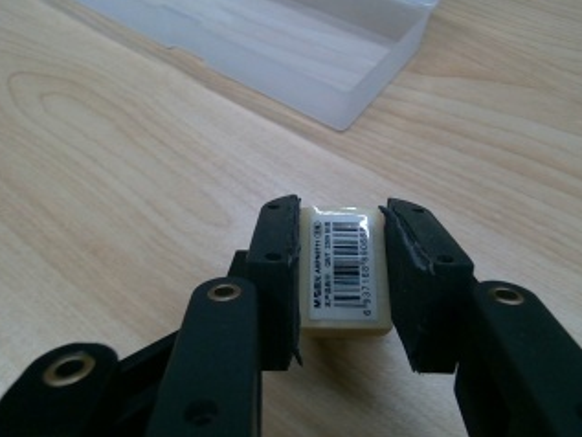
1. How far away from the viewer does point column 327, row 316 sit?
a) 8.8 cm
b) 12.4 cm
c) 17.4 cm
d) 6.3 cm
a
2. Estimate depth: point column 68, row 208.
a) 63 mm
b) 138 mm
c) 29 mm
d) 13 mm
b
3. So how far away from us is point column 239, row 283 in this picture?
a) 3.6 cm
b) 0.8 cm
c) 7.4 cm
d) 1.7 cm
c
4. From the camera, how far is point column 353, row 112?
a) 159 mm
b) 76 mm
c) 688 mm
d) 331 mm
a
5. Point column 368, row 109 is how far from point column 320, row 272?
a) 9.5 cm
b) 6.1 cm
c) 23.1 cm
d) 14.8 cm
a
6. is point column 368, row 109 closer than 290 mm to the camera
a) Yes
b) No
a
